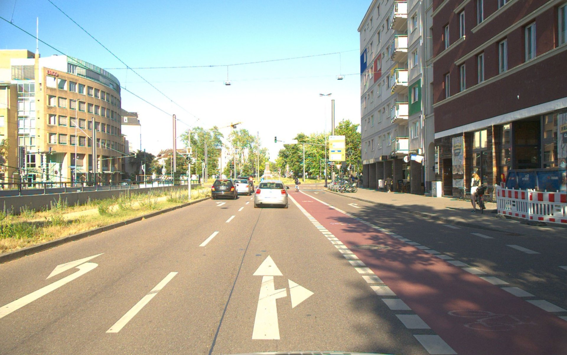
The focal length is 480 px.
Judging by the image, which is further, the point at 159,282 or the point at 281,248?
the point at 281,248

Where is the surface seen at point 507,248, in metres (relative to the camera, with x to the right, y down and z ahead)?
(4.91, 1.57, 10.65)

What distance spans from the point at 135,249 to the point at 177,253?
3.45 feet

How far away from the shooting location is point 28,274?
7.23 m

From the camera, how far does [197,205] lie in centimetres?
2643

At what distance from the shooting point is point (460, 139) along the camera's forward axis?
29.7 meters

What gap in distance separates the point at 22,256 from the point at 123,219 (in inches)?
253

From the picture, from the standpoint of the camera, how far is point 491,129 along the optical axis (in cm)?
2540

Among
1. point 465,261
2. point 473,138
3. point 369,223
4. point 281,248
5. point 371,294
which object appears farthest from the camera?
point 473,138

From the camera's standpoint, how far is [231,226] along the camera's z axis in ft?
49.8

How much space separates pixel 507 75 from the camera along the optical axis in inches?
925

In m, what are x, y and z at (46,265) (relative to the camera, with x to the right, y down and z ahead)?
(-4.05, 1.45, 8.00)

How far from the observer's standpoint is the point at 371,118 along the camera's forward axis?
58.8m

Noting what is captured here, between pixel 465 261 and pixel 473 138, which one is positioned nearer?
pixel 465 261

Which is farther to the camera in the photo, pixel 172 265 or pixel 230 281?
pixel 172 265

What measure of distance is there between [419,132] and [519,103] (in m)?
15.5

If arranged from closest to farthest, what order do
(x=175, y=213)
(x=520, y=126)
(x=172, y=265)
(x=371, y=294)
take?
1. (x=371, y=294)
2. (x=172, y=265)
3. (x=175, y=213)
4. (x=520, y=126)

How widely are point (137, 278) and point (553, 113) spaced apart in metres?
19.1

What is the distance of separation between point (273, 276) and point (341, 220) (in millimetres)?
11132

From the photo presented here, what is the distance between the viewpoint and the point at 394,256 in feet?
31.4

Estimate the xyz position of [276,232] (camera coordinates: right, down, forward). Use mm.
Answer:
(-341, 1570, 13581)

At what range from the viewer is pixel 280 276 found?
7.37m

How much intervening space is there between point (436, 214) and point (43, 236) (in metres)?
15.1
